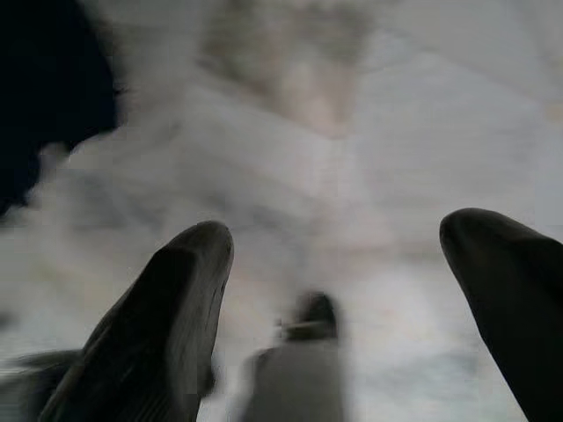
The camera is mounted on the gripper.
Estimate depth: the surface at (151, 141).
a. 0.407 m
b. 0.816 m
b
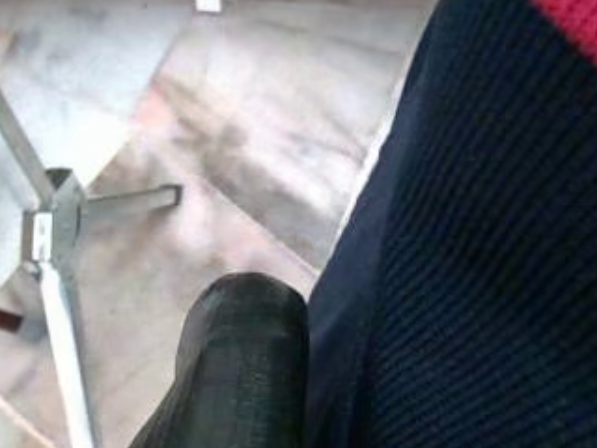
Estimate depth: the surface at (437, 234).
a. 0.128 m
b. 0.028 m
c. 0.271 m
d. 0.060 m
d
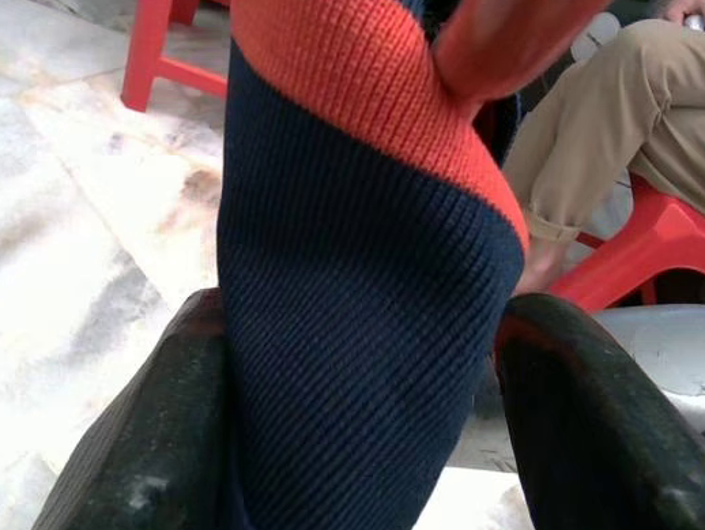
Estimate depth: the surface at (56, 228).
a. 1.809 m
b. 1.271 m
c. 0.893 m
c
